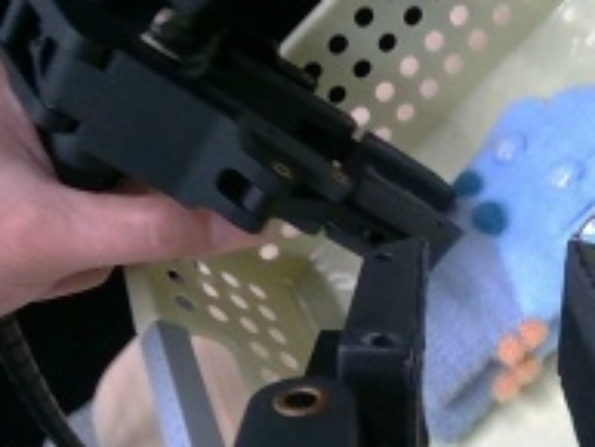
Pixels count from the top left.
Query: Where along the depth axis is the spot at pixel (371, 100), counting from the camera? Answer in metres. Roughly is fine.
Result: 0.30 m
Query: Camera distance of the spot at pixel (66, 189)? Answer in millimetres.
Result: 202 mm
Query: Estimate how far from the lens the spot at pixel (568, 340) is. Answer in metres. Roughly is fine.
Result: 0.09 m
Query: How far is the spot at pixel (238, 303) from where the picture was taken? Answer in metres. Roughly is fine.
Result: 0.29 m
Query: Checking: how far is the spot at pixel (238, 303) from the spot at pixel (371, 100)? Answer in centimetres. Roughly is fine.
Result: 10 cm
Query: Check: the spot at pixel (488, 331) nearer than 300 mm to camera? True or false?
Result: True
